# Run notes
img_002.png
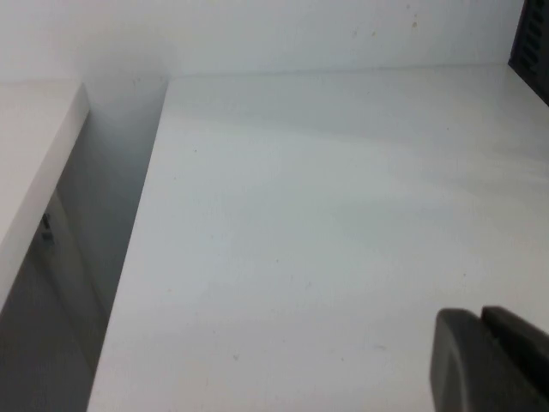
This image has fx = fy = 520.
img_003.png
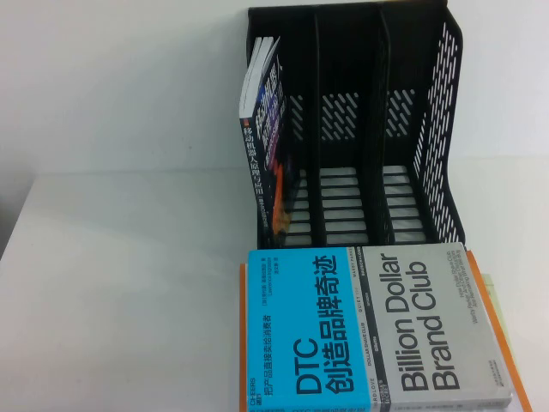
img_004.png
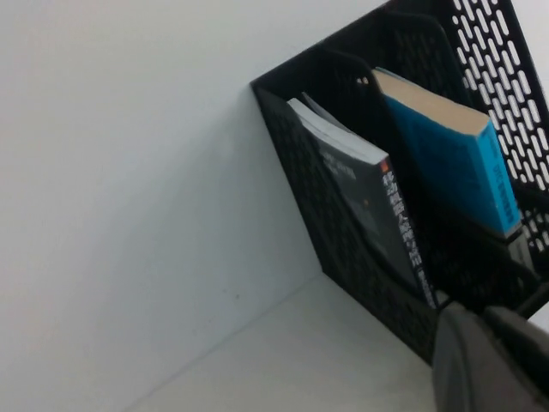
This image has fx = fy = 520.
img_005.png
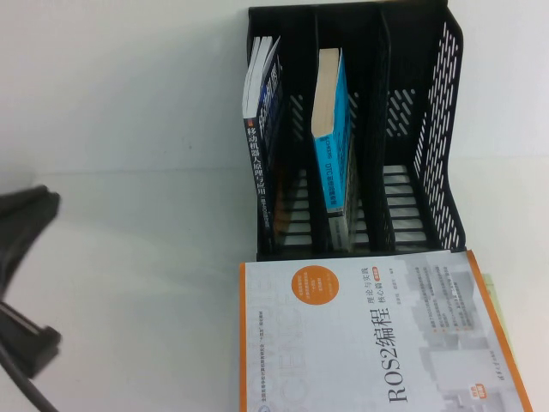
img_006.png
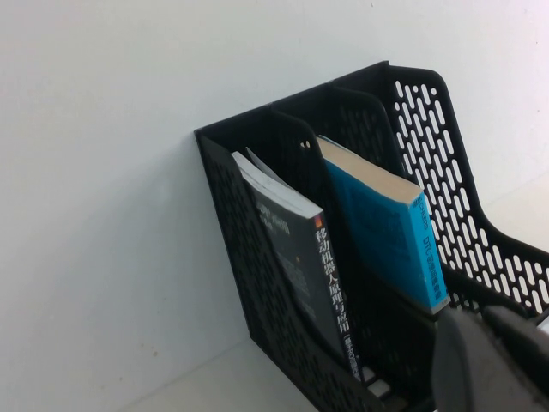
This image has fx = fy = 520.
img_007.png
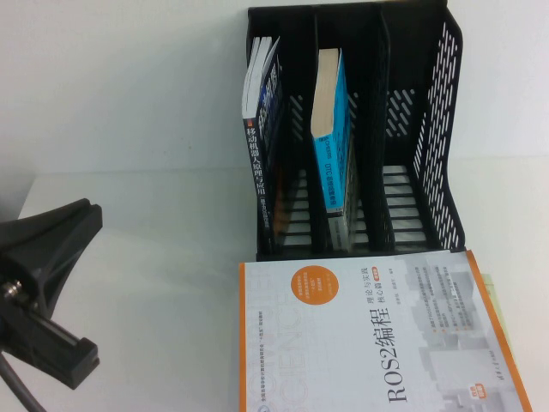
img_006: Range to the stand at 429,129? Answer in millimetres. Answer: Approx. 603mm.
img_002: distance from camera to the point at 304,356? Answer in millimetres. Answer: Approx. 290mm.
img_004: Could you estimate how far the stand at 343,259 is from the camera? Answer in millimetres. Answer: Approx. 583mm.
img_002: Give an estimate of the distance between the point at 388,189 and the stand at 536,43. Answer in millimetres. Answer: Approx. 269mm.
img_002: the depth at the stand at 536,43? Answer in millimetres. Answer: Approx. 539mm.
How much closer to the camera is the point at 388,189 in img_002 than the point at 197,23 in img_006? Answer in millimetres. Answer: 93mm.
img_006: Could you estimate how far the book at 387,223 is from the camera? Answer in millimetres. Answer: Approx. 449mm.
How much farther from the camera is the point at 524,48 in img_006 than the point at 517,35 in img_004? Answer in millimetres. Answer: 241mm.
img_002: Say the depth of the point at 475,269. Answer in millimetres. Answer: Approx. 344mm.
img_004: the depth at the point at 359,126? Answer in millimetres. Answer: Approx. 547mm.
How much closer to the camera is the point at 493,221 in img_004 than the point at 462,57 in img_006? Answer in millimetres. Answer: 251mm.
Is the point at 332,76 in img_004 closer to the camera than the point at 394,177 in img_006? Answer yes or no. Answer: No.
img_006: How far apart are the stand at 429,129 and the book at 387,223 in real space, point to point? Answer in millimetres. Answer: Approx. 204mm.
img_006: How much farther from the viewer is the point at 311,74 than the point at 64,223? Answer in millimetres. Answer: Approx. 95mm.
